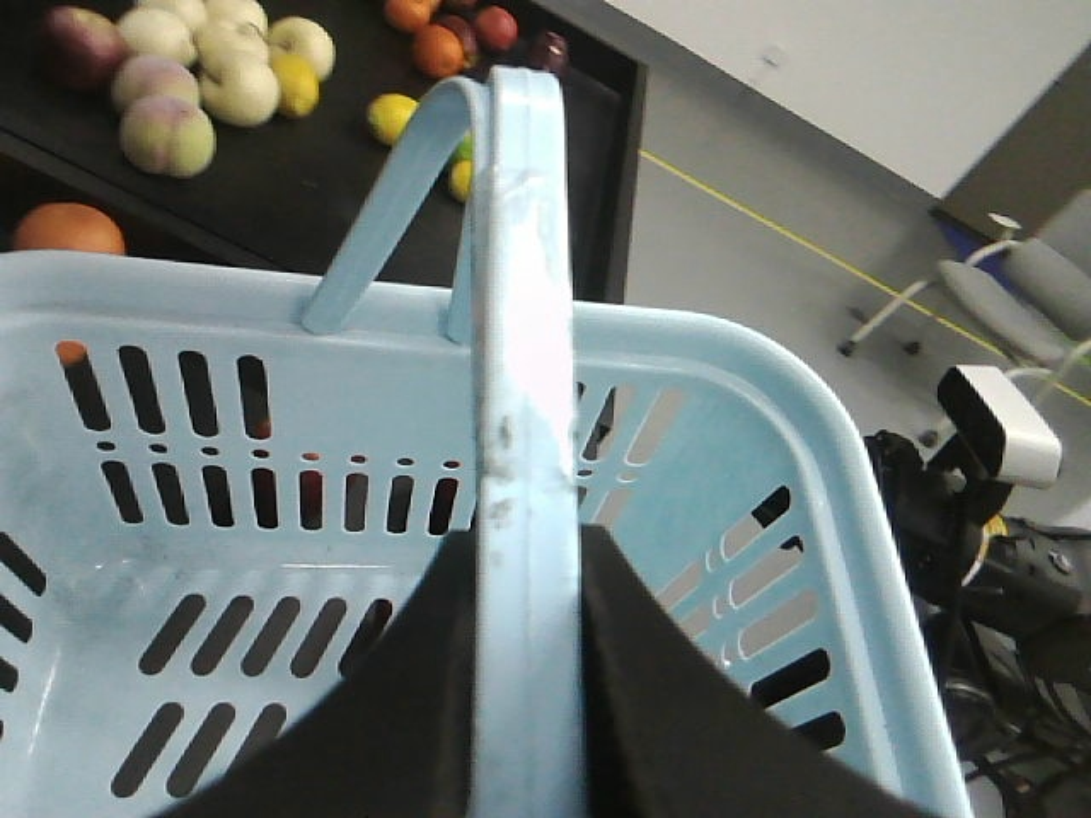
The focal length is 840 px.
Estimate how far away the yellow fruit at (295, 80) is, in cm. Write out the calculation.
True size ≈ 7.5 cm
Edge pixels: (290, 53), (302, 116)
Apparent size = √((302 − 290)² + (116 − 53)²) = 64 px
Depth = focal length × true size ÷ apparent size = 840 × 7.5 ÷ 64 = 98.4 cm
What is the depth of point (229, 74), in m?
0.88
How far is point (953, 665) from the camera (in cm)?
45.3
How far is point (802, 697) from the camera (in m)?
0.24
